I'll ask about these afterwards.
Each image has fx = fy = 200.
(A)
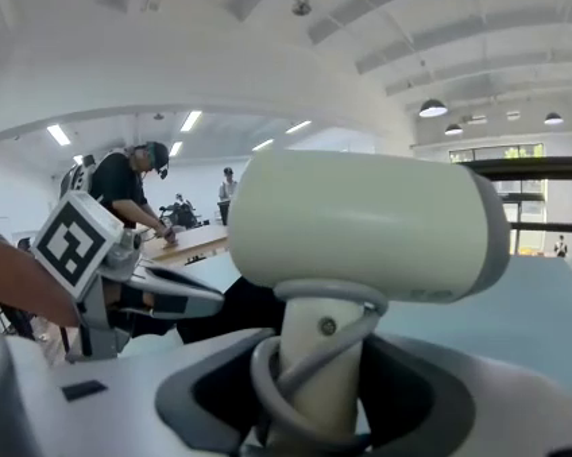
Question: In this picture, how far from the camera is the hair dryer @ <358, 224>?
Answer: 0.07 m

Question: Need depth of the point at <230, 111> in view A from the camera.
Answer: 2.48 m

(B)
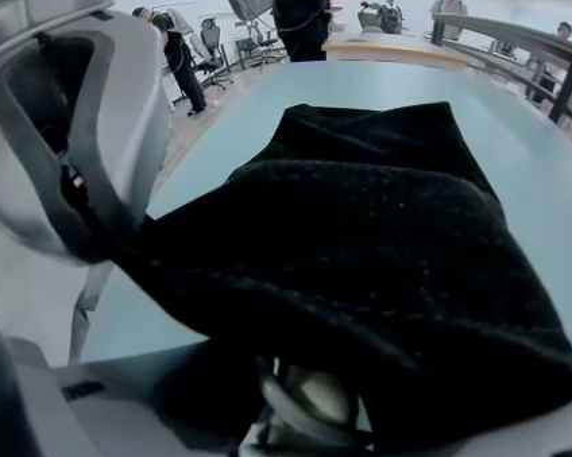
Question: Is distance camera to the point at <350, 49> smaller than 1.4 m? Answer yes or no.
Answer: yes

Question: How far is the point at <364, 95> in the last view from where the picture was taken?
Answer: 0.34 m

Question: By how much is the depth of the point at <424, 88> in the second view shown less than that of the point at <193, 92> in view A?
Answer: 1.74 m

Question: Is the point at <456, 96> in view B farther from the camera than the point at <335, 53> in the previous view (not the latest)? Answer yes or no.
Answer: no

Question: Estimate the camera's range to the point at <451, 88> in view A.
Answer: 3.77 m

